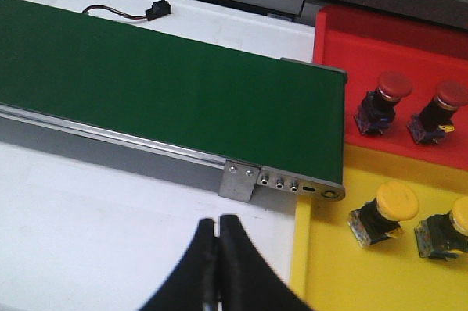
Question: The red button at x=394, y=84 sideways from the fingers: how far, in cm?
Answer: About 19.1 centimetres to the right, I think.

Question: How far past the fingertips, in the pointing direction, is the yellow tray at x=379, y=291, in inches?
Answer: About 7.9 inches, forward only.

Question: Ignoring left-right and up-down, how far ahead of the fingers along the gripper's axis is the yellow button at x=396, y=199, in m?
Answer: The yellow button at x=396, y=199: 0.209 metres.

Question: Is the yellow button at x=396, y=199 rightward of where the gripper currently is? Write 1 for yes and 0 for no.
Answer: 1

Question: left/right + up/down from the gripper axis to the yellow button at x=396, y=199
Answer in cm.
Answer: Move the gripper 15.6 centimetres to the right and 9.9 centimetres down.

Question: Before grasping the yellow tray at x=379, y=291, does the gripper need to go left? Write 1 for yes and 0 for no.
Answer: 0

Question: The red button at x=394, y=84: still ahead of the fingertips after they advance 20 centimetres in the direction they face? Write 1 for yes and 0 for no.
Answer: 1

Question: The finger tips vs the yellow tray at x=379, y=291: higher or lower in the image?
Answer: In the image, the finger tips appear higher than the yellow tray at x=379, y=291.

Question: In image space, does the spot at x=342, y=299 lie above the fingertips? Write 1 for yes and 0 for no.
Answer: 0.

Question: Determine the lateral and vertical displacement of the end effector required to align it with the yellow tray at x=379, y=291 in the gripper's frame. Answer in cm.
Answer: The in-plane displacement from the gripper axis to the yellow tray at x=379, y=291 amounts to 15.1 centimetres to the right and 19.3 centimetres down.

